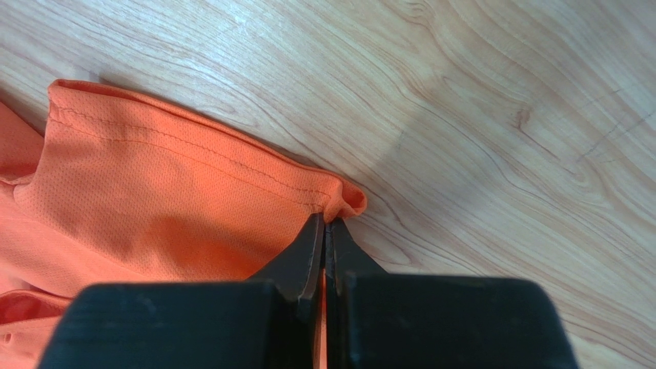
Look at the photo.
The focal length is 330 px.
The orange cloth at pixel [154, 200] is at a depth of 16.1 centimeters.
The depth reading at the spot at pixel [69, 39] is 13.6 centimeters.
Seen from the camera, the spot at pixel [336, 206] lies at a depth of 14.2 centimeters.
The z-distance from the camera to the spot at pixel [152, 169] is 15.5 centimeters.
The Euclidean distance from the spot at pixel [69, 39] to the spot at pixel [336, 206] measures 13.1 centimeters.
